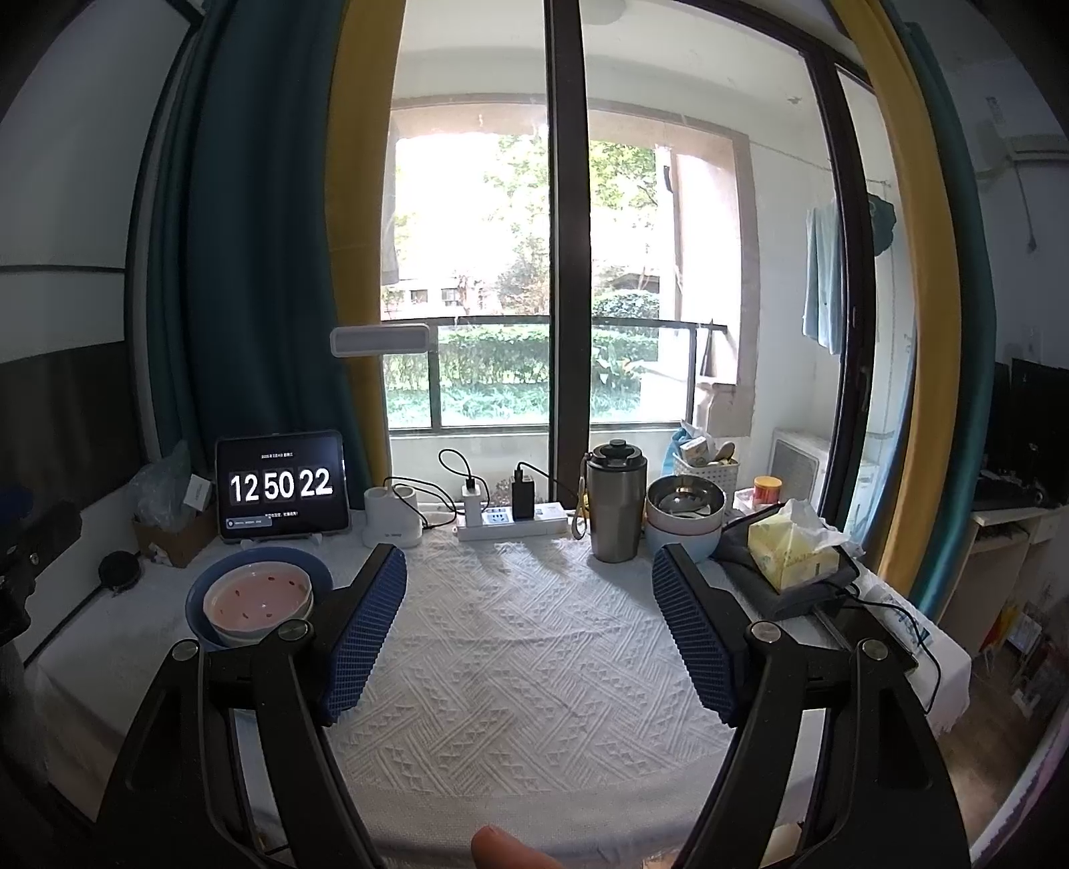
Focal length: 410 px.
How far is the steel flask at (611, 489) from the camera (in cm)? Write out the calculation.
True size ≈ 18.2 cm
Endpoints: (602, 561), (618, 440)
Size in pixels = √((618 - 602)² + (561 - 440)²) = 122 px
Distance from the camera = focal length × true size / size in pixels = 410 × 18.2 / 122 = 61.2 cm
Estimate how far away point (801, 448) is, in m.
2.040
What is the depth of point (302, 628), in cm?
7.5
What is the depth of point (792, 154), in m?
1.789
